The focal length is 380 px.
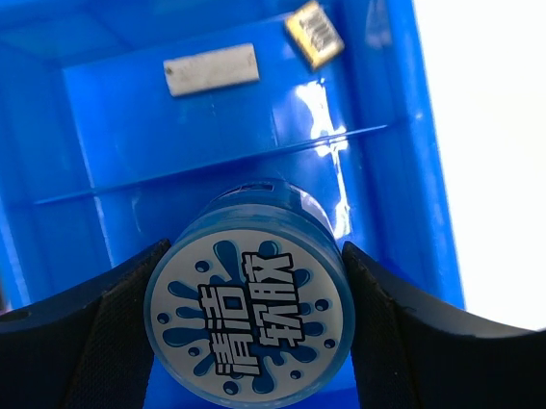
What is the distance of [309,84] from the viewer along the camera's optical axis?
0.757ft

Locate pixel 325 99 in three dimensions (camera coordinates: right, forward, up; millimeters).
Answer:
(32, 231, 64)

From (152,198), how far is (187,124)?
0.05 meters

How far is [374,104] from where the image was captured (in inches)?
7.68

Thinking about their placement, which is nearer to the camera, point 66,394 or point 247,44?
point 66,394

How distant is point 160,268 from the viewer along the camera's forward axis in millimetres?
107

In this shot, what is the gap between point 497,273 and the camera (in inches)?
9.59

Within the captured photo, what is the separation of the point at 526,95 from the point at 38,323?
0.27 meters

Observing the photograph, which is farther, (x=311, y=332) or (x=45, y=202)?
(x=45, y=202)

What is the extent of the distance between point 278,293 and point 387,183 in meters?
0.12

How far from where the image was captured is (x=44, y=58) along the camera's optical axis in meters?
0.21

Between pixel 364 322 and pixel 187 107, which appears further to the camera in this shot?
pixel 187 107

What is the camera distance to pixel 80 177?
9.04 inches

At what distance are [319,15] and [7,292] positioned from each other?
0.21 m

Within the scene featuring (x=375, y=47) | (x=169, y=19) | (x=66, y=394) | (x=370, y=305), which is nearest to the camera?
(x=66, y=394)

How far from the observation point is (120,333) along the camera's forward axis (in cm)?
9.2

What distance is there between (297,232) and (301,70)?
0.15 meters

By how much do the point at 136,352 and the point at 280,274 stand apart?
45 mm

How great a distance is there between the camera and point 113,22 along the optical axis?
191 mm

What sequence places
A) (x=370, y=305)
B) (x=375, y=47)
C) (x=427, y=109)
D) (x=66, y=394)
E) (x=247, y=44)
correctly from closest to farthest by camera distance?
1. (x=66, y=394)
2. (x=370, y=305)
3. (x=427, y=109)
4. (x=375, y=47)
5. (x=247, y=44)

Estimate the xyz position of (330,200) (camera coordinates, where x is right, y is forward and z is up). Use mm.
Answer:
(36, 238, 2)

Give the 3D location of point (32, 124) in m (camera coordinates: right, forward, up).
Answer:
(-0.125, 0.194, 0.041)

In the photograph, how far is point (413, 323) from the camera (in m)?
0.07
